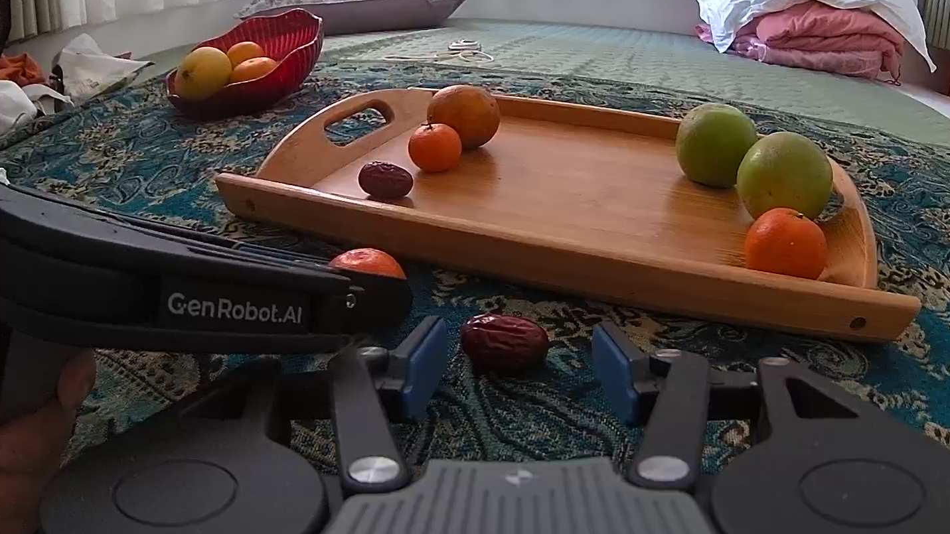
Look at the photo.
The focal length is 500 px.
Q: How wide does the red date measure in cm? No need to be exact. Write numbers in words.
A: Two centimetres
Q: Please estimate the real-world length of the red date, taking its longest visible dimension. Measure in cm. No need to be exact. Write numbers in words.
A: Three centimetres
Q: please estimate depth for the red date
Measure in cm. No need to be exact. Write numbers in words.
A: Seventeen centimetres
